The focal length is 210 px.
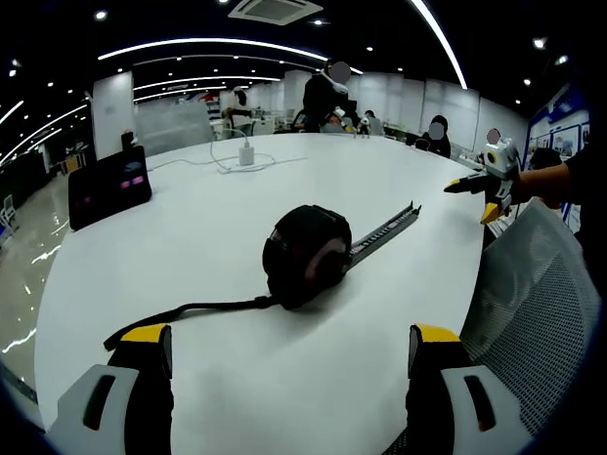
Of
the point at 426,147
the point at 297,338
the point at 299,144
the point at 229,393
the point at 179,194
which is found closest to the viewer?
the point at 229,393

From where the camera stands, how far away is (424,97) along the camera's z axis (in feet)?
13.58

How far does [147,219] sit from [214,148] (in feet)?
2.10

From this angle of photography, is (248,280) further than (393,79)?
No

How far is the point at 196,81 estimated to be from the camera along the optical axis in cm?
449.0

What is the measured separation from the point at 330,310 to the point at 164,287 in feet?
0.60

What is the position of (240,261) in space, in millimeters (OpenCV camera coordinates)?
(-76, 41, 241)

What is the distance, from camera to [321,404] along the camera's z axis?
0.11 metres

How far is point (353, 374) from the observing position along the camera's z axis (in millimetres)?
132

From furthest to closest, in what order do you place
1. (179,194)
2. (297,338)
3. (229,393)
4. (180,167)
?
(180,167) → (179,194) → (297,338) → (229,393)

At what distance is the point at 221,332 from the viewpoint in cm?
15.6

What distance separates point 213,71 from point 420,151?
19.937ft

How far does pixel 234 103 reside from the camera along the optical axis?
7.657 feet

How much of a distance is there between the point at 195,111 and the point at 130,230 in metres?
1.01

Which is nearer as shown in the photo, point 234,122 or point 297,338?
point 297,338

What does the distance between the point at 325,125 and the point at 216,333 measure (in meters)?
1.62

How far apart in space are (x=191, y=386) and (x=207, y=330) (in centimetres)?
5.7

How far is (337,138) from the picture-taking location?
1290mm

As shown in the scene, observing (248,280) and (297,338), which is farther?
(248,280)

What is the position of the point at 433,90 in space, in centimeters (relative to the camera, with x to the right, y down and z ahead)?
(356.0, -375.1, 385.0)

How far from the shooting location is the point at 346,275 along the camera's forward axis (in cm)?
23.1

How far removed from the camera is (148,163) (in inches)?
26.93

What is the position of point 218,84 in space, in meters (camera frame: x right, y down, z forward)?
(-2.624, -4.548, 4.965)
